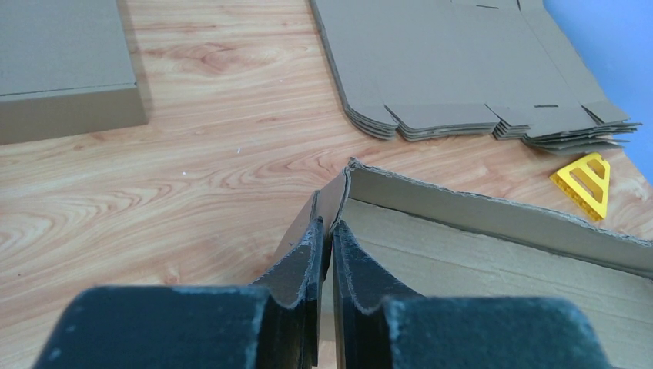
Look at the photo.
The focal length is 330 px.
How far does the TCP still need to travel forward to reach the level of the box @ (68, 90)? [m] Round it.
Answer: 0.17 m.
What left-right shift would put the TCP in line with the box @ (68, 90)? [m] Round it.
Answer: Just about 0.23 m left.
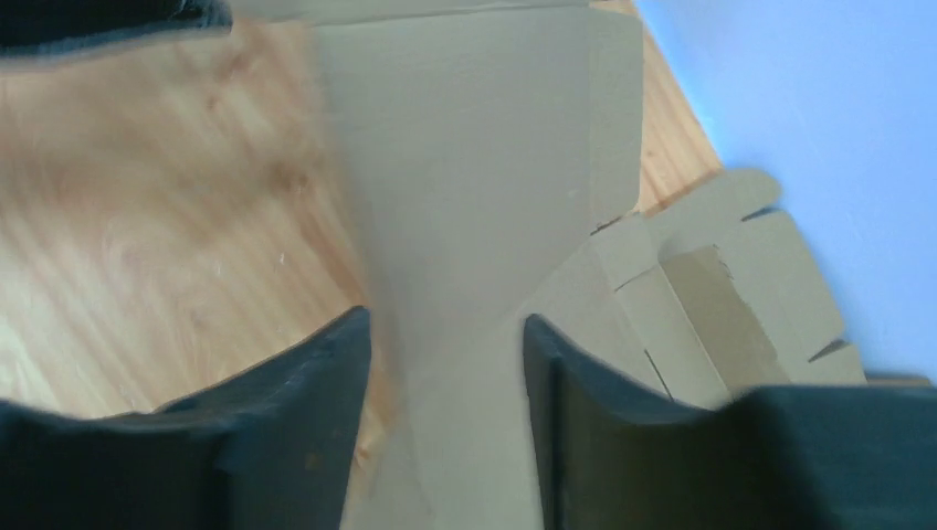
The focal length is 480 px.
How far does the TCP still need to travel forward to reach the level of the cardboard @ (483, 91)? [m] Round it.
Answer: 0.28 m.
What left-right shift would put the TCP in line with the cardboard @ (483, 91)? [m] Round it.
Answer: Just about 0.02 m right.
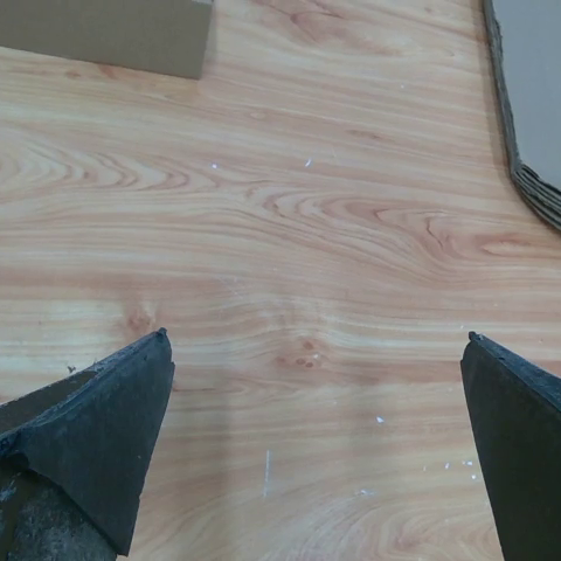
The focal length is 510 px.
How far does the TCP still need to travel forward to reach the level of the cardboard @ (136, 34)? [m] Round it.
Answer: 0.23 m.
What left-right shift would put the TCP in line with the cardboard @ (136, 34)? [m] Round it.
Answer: Just about 0.11 m left.
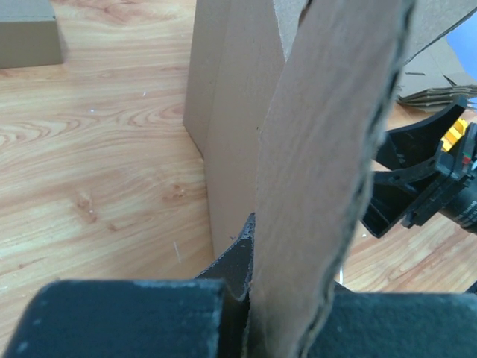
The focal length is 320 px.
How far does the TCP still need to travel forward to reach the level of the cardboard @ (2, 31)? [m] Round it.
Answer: 0.22 m.
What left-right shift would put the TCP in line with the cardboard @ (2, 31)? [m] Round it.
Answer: Just about 0.25 m left.
